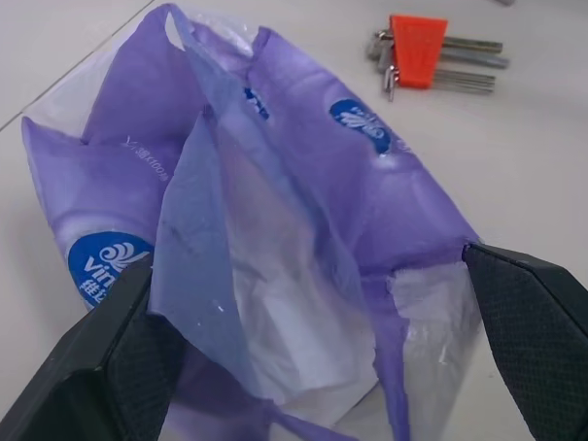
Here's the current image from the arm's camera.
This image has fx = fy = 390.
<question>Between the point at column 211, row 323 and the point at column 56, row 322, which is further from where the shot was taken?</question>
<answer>point at column 56, row 322</answer>
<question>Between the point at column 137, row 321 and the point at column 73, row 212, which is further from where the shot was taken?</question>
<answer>point at column 73, row 212</answer>
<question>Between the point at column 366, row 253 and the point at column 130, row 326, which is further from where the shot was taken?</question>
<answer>point at column 366, row 253</answer>
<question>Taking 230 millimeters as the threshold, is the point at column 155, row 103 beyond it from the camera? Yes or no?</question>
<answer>No</answer>
